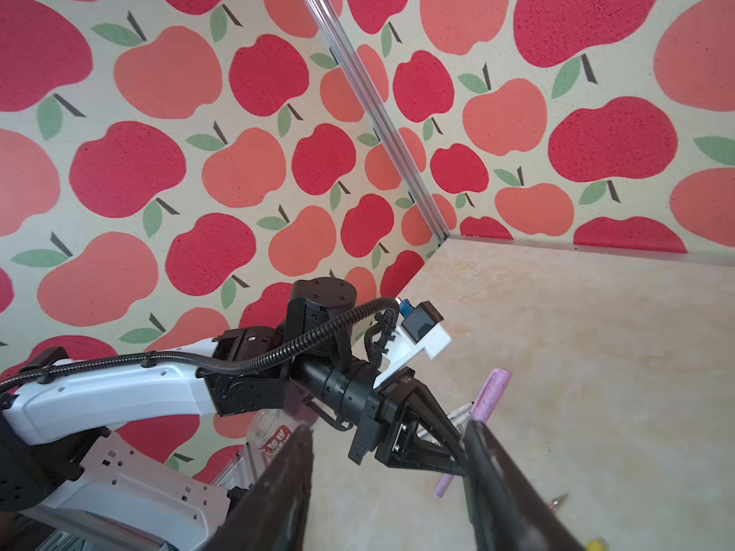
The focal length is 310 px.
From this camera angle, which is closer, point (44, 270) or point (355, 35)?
point (44, 270)

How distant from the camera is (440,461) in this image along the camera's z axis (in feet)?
0.954

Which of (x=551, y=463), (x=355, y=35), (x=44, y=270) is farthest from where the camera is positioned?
(x=355, y=35)

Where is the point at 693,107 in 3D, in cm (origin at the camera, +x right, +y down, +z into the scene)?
(43.5, -21.0, 37.2)

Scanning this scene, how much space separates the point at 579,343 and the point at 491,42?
502 mm

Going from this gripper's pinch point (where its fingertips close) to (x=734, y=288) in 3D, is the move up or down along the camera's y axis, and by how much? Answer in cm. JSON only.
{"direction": "up", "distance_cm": 3.0}

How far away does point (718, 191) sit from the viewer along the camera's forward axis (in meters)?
0.405

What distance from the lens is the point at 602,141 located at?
48.0 centimetres

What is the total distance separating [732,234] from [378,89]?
74.9 centimetres

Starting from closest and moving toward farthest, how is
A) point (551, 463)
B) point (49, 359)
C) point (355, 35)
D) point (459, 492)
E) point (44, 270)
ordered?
1. point (49, 359)
2. point (551, 463)
3. point (459, 492)
4. point (44, 270)
5. point (355, 35)

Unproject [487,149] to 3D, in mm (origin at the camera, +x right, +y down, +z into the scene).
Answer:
(270, -264, 663)

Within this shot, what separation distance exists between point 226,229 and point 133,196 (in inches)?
6.56

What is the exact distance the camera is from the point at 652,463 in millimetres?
333

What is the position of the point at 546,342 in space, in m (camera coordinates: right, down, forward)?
(0.306, 0.106, 0.508)

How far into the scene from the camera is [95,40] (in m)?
0.555

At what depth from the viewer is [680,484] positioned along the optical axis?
12.24 inches

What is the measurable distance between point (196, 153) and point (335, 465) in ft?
2.113

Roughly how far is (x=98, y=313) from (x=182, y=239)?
19.0 cm

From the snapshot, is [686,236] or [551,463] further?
[686,236]

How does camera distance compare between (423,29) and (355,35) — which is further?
(355,35)

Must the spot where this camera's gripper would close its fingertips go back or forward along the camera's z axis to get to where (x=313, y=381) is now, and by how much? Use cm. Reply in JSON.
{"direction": "forward", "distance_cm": 24.0}

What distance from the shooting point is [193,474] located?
2.460ft

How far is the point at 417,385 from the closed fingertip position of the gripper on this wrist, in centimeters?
24.1

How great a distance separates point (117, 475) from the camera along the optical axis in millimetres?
379

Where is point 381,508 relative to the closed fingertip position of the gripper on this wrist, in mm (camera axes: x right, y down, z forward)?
(19, 289, 394)

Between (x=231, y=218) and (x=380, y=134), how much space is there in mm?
447

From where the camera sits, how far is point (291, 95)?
72.7 centimetres
